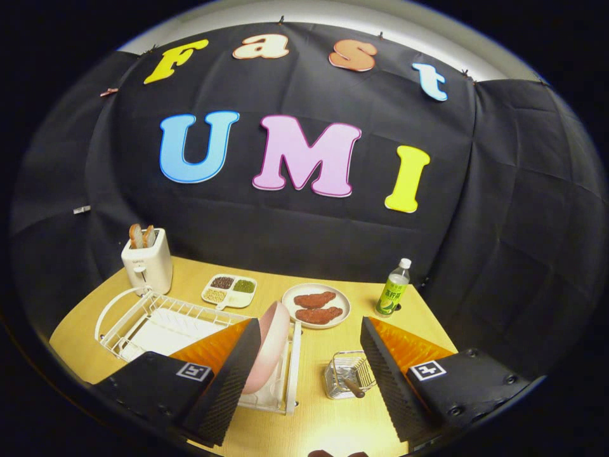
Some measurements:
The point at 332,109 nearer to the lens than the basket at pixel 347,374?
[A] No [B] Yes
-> [A]
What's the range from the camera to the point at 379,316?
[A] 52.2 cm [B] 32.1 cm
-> [A]
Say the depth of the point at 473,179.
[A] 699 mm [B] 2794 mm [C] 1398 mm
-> [A]
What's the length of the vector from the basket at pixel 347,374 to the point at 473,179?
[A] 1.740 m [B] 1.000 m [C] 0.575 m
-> [B]
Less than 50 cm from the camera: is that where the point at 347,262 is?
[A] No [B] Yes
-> [A]
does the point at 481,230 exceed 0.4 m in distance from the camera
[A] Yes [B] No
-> [A]
